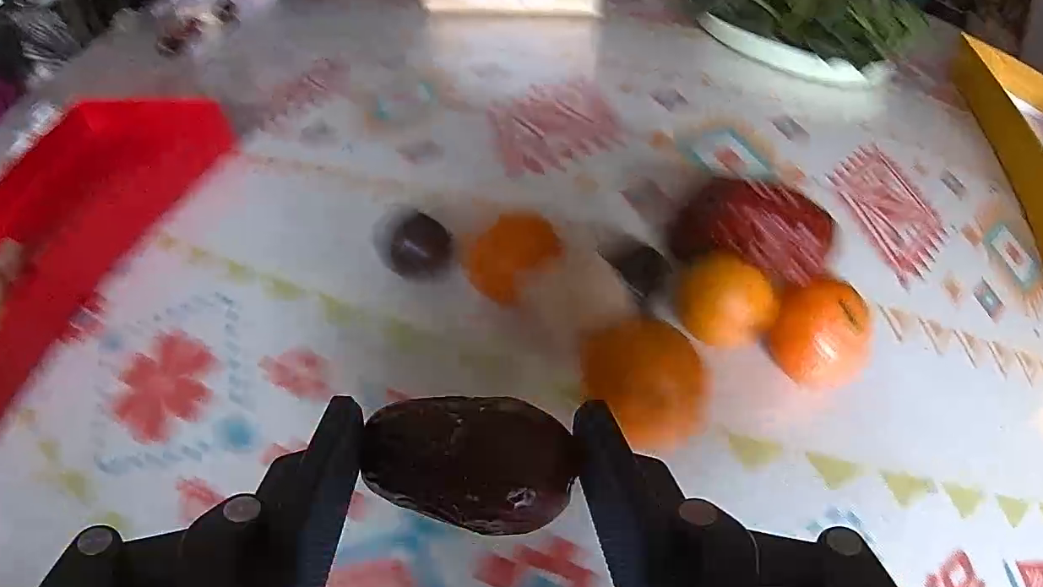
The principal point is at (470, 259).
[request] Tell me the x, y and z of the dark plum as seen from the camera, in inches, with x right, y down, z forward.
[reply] (-0.6, -0.5, 7.3)
